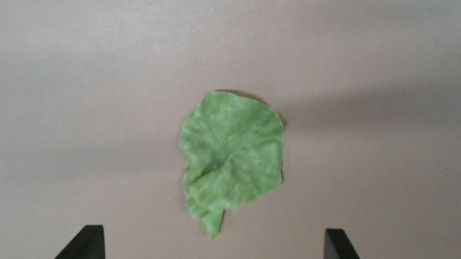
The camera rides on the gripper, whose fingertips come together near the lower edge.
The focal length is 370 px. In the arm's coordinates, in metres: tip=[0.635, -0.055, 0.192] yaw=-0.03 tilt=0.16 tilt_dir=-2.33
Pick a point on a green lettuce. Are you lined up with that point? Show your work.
Green lettuce: at (232, 133)
Spot straight below the gripper: (249, 130)
Error right in the image ≈ -0.017 m
Error up in the image ≈ -0.003 m
Image right, in the arm's axes = (cos(yaw), sin(yaw)) = (cos(-0.03), sin(-0.03)) = (1.000, -0.030)
Image up, in the arm's axes = (-sin(yaw), cos(yaw)) = (0.030, 1.000)
Move = error right × image right + error up × image up = -0.017 × (1.000, -0.030) + (-0.003) × (0.030, 1.000) = (-0.017, -0.002) m
Goal = tip + move = (0.635, -0.055) + (-0.017, -0.002) = (0.618, -0.057) m
Length of the move = √((-0.017)² + (-0.002)²) = 0.017 m
Lined up (within 0.02 m)? 0.017 < 0.02, so yes
